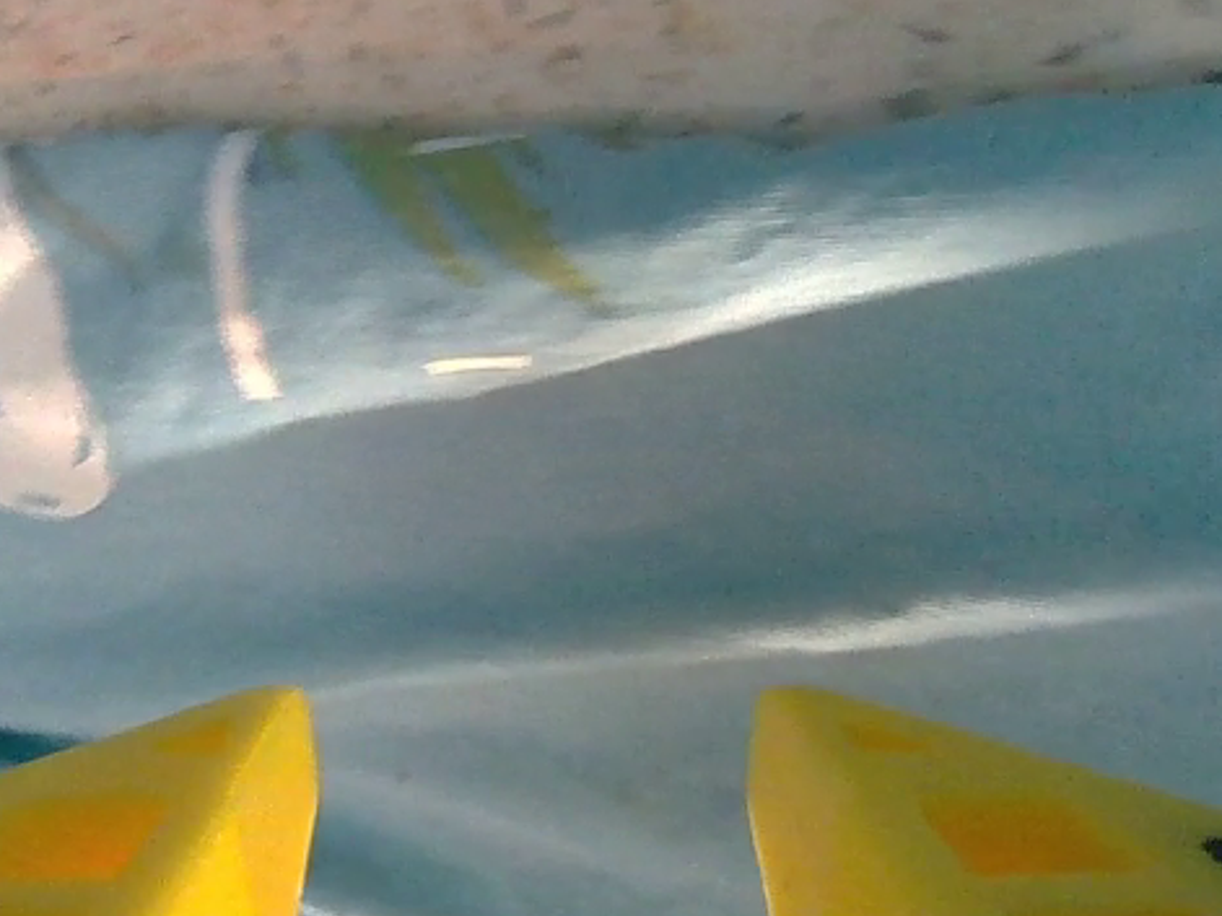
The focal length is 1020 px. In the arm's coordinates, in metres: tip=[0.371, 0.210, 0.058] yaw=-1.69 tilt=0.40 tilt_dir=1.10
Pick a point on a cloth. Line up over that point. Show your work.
Cloth: at (719, 504)
Spot straight below the gripper: (652, 524)
Offset right in the image ≈ 0.009 m
Offset up in the image ≈ 0.004 m
Image right, in the arm's axes = (cos(yaw), sin(yaw)) = (cos(-1.69), sin(-1.69)) = (-0.119, -0.993)
Image up, in the arm's axes = (-sin(yaw), cos(yaw)) = (0.993, -0.119)
Move = offset right × image right + offset up × image up = 0.009 × (-0.119, -0.993) + 0.004 × (0.993, -0.119) = (0.003, -0.009) m
Goal = tip + move = (0.371, 0.210) + (0.003, -0.009) = (0.374, 0.201) m
Length of the move = √(0.003² + (-0.009)²) = 0.009 m
Lined up already (within 0.02 m)? 0.009 < 0.02, so yes
